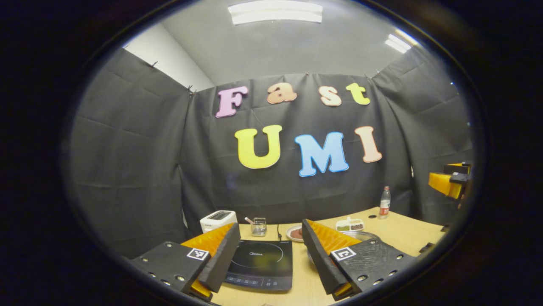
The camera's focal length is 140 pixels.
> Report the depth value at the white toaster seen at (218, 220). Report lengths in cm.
56.8
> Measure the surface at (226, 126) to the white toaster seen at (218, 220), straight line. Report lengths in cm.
77.3
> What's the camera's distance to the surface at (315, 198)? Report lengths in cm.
85.5
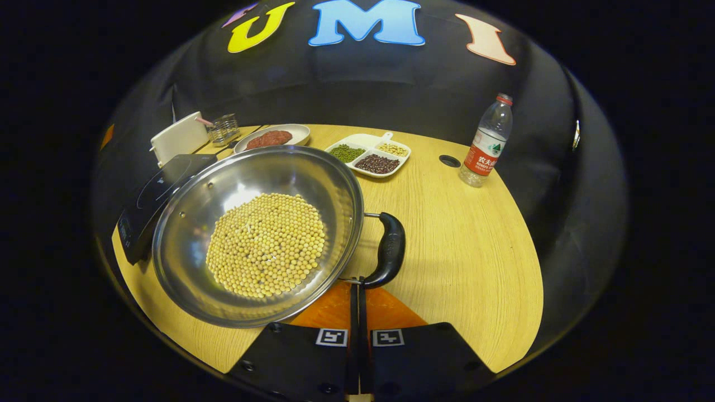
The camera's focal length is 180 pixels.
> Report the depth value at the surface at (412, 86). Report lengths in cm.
40.7
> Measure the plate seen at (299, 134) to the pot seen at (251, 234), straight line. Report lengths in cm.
37.6
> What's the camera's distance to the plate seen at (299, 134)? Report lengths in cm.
45.9
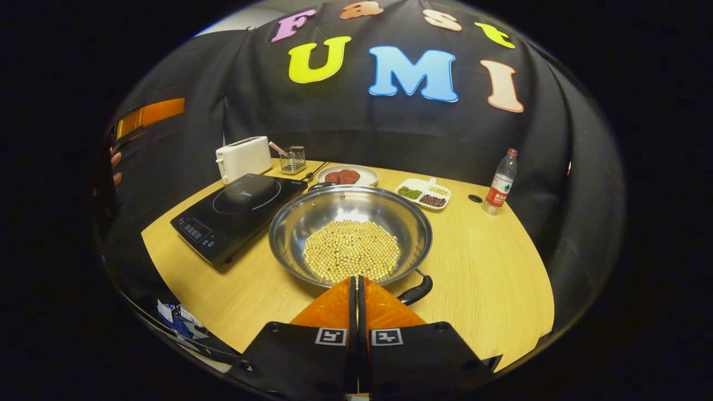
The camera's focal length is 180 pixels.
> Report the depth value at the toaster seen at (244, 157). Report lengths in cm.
55.3
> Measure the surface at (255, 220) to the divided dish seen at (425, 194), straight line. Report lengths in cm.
47.1
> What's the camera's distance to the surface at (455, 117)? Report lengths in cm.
55.1
